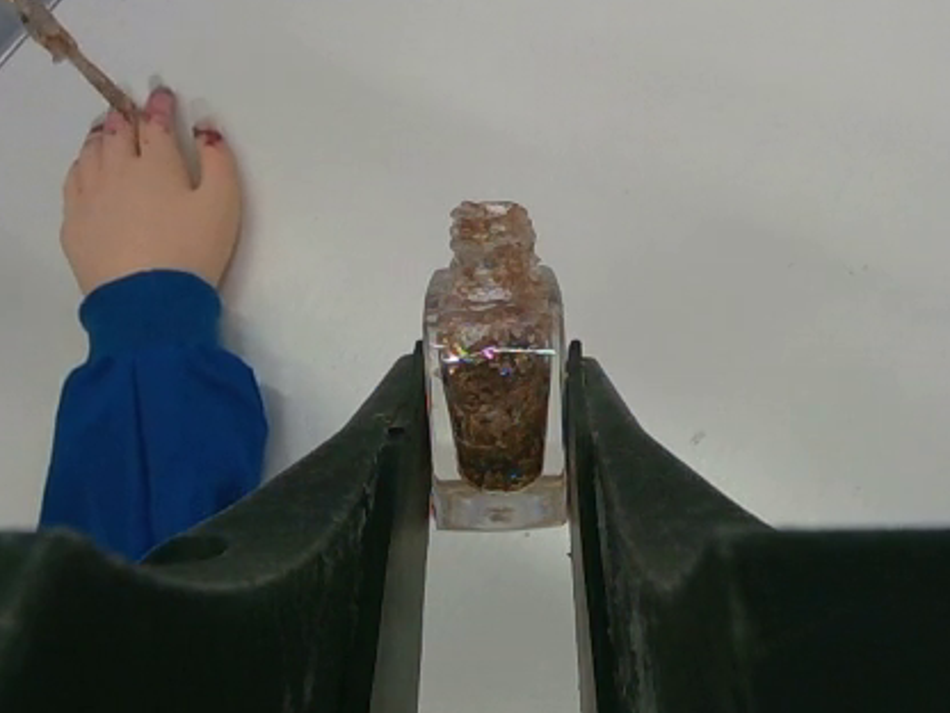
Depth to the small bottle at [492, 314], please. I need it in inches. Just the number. 4.7
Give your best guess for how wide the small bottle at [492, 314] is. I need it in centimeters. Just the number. 1.8
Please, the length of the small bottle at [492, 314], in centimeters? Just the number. 4.6
